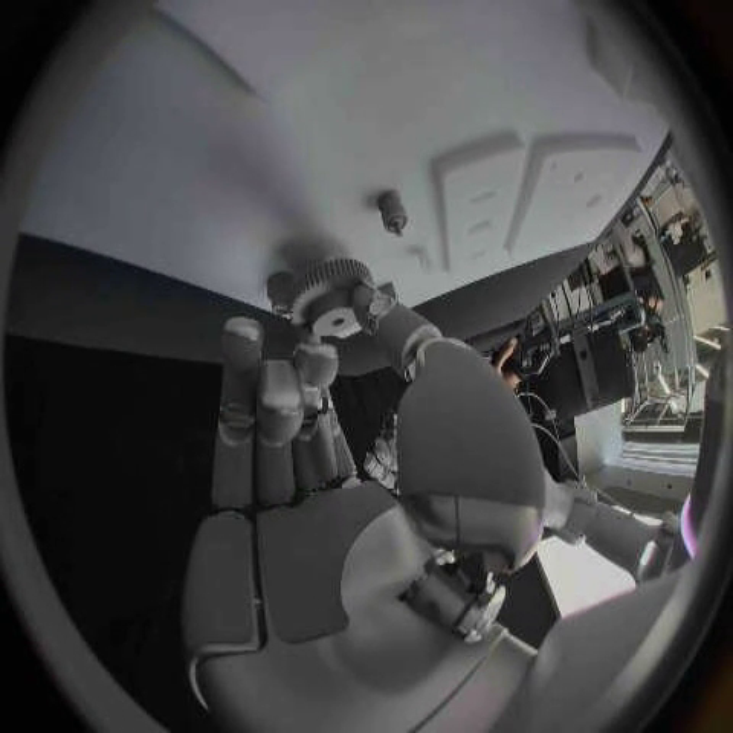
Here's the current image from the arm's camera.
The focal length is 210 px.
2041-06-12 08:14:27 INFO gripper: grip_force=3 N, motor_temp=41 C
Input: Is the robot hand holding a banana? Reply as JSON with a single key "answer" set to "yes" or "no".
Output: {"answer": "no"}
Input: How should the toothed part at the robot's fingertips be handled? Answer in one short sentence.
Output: Grip it gently but firmly by its outer edge and keep it level so it doesn't slip.
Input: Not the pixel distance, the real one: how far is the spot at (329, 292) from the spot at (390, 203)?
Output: 5.7 cm
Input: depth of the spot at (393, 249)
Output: 14.5 cm
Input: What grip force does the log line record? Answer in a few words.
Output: 3 N
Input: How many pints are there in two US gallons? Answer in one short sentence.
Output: There are 16 US pints in two US gallons.
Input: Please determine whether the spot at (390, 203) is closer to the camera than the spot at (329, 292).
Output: yes
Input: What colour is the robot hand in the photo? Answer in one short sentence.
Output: The robot hand is grey.
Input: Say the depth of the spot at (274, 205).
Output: 8.7 cm
